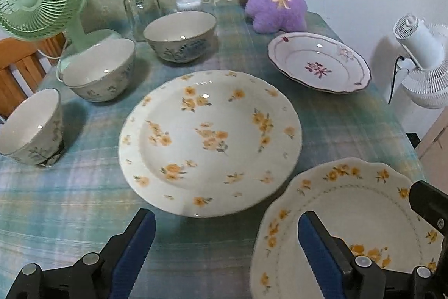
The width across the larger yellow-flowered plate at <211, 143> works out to 20.1 cm.
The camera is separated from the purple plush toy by 39.7 cm.
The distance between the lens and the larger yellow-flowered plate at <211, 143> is 27.4 cm.
